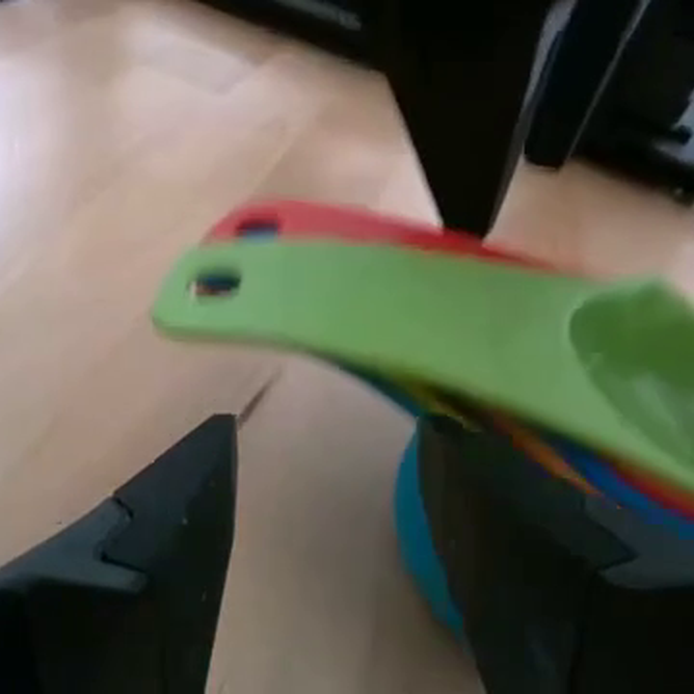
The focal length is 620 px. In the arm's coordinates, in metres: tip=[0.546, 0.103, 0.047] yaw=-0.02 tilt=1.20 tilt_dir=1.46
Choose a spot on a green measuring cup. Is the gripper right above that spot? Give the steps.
Green measuring cup: at (588, 355)
Where the gripper would land: (265, 596)
Offset right in the image ≈ 0.052 m
Offset up in the image ≈ 0.022 m
Image right, in the arm's axes = (cos(yaw), sin(yaw)) = (cos(-0.02), sin(-0.02)) = (1.000, -0.020)
Image up, in the arm's axes = (-sin(yaw), cos(yaw)) = (0.020, 1.000)
Move = offset right × image right + offset up × image up = 0.052 × (1.000, -0.020) + 0.022 × (0.020, 1.000) = (0.052, 0.021) m
Target = tip + move = (0.546, 0.103) + (0.052, 0.021) = (0.598, 0.124) m
Length of the move = √(0.052² + 0.021²) = 0.056 m
Lined up (within 0.02 m)? 0.056 ≥ 0.02, so no
